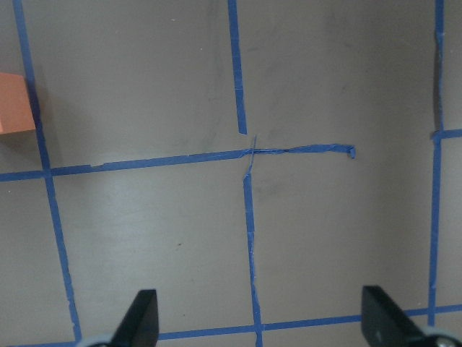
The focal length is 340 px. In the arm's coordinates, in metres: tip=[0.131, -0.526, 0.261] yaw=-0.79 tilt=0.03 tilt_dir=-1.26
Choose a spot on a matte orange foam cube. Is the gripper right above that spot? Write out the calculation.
Matte orange foam cube: pixel (16, 119)
Spot straight below the gripper: (238, 196)
Error right in the picture ≈ -0.243 m
Error up in the picture ≈ 0.100 m
Picture right, in the arm's axes = (cos(yaw), sin(yaw)) = (cos(-0.79), sin(-0.79)) = (0.704, -0.710)
Picture up, in the arm's axes = (-sin(yaw), cos(yaw)) = (0.710, 0.704)
Move = error right * picture right + error up * picture up = -0.243 * (0.704, -0.710) + 0.100 * (0.710, 0.704) = (-0.100, 0.243) m
Target = tip + move = (0.131, -0.526) + (-0.100, 0.243) = (0.031, -0.283) m
Distance to move = sqrt((-0.100)^2 + 0.243^2) = 0.263 m
Lined up (within 0.02 m)? 0.263 >= 0.02, so no
